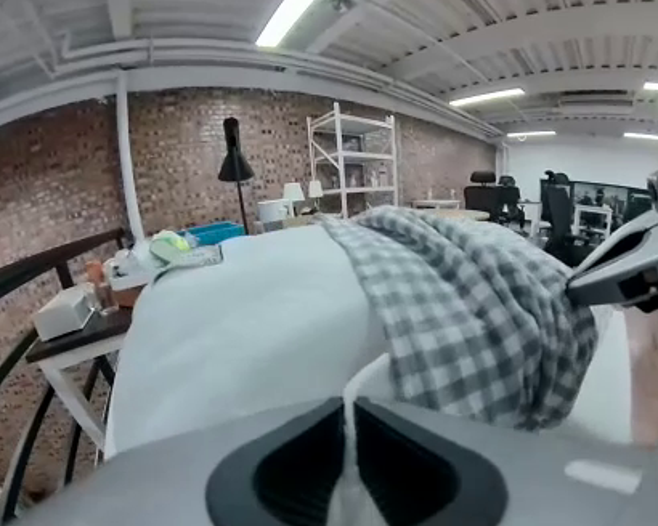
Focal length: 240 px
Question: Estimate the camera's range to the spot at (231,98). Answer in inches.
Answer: 97.4 in

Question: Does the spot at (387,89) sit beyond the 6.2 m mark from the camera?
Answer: No

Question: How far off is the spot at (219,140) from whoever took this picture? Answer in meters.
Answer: 2.505 m

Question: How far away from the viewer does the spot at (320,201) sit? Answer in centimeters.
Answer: 333.4 cm

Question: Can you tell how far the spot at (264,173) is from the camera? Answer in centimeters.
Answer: 285.8 cm

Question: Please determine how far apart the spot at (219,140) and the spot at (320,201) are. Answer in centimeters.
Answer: 149.4 cm

